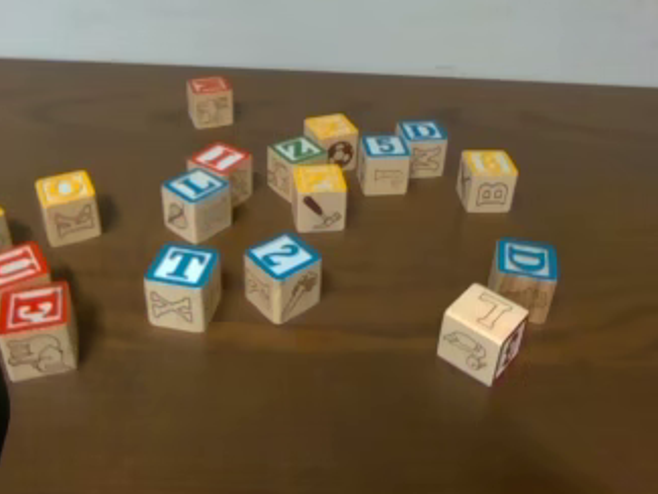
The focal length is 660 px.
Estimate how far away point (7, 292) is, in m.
0.304
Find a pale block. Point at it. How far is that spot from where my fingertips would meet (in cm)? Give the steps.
Where the fingertips would meet: at (330, 406), depth ≈ 9.5 cm
Pale block: at (484, 320), depth ≈ 30.6 cm
Forward = object depth - fingertip depth = 30.6 - 9.5 = 21.1 cm
Right of the fingertips ≈ 7.1 cm
Down from the fingertips ≈ 3.7 cm
Total distance = √(forward² + right² + down²) = √(21.1² + 7.1² + 3.7²) = 22.6 cm
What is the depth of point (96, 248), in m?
0.384
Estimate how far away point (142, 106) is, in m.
0.546
